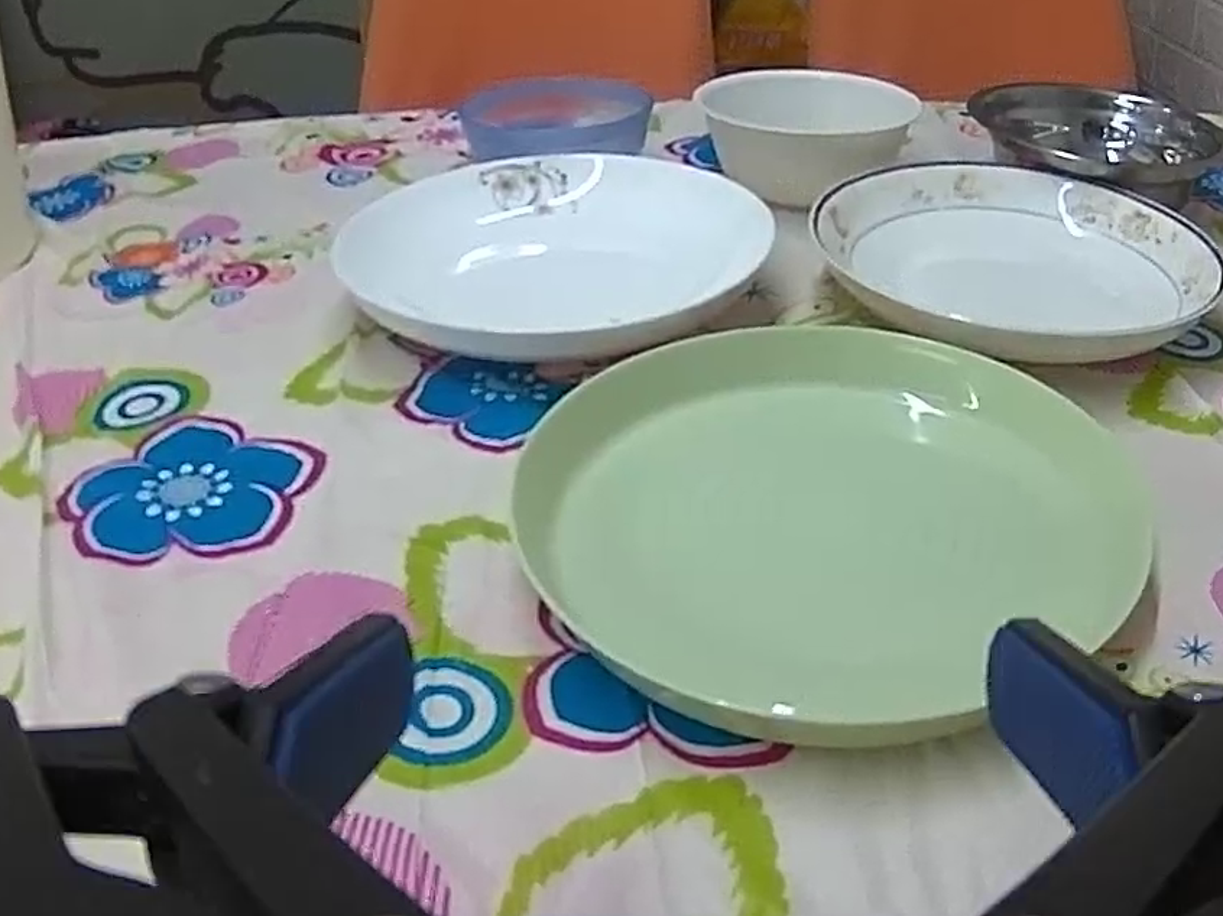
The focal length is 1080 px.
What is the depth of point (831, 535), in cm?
30.7
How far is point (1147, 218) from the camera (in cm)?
46.0
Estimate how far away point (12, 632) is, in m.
0.252
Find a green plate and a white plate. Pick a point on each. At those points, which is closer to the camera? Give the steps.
Green plate: at (795, 529), depth ≈ 31.0 cm
White plate: at (563, 255), depth ≈ 47.3 cm
Comparison: 31.0 < 47.3
Closer: green plate
